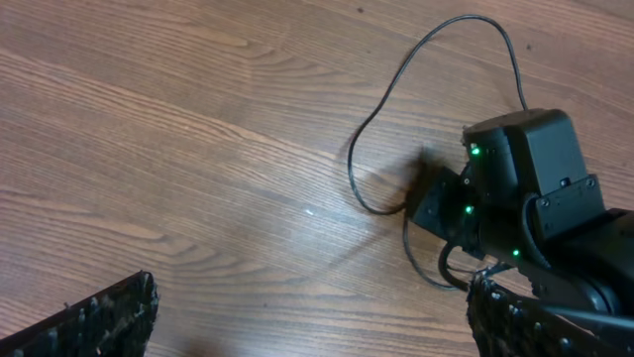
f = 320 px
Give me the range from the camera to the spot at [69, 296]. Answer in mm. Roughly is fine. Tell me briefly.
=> The spot at [69, 296] appears at a camera distance of 380 mm.
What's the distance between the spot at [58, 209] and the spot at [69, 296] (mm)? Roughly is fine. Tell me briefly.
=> A string stretched from the spot at [58, 209] to the spot at [69, 296] would measure 105 mm.
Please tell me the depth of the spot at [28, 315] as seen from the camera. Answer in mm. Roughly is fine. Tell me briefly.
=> The spot at [28, 315] has a depth from the camera of 373 mm.
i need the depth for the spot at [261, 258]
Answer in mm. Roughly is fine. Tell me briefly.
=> The distance from the camera to the spot at [261, 258] is 407 mm.
